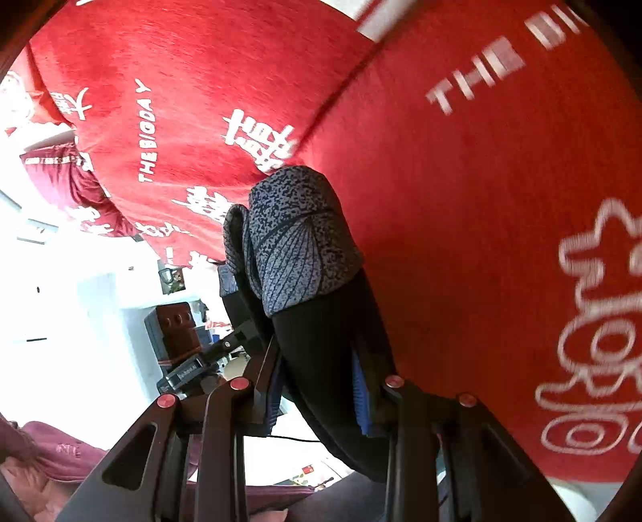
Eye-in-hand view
Input: Depth estimate for the spot at pixel (139, 371), please. Use cm. Roughly is fine. Digits only.
Output: 249
Input: Estimate the distance between the camera and the spot at pixel (107, 217). Use cm. Roughly is fine. Digits only.
Output: 67
Input: Distance of the spot at pixel (351, 316) from the lens, in cm? Roughly is fine. Digits only.
Output: 10
